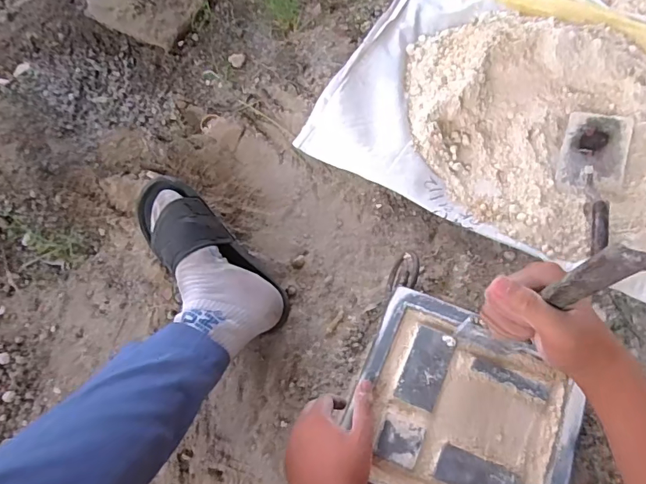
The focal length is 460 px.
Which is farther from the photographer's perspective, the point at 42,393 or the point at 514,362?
the point at 42,393

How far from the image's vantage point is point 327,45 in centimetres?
88.6

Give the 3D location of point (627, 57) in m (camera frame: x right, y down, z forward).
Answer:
(0.520, -0.314, 0.773)

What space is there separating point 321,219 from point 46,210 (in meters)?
0.457

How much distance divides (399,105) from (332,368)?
452 mm

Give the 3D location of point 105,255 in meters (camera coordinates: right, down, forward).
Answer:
(-0.356, 0.023, 0.760)

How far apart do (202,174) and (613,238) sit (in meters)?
0.676

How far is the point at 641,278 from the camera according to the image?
0.685m

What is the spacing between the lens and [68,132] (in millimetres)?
842

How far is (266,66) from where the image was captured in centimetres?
87.9

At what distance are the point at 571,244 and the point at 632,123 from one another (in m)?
0.224

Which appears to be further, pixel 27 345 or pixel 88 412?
pixel 27 345

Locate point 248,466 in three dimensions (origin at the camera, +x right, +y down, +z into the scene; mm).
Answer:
(-103, 312, 630)

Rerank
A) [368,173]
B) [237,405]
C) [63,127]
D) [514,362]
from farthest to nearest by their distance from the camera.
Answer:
[63,127]
[368,173]
[237,405]
[514,362]

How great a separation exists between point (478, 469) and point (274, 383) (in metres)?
0.303

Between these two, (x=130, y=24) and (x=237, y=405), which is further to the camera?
(x=130, y=24)

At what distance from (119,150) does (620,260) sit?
79.0cm

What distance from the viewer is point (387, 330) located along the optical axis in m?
0.562

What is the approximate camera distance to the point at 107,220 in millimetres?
774

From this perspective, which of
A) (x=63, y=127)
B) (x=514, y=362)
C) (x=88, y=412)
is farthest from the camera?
(x=63, y=127)

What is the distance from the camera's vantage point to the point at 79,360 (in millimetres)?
705

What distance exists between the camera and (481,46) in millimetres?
777

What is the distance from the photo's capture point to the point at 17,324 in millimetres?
722
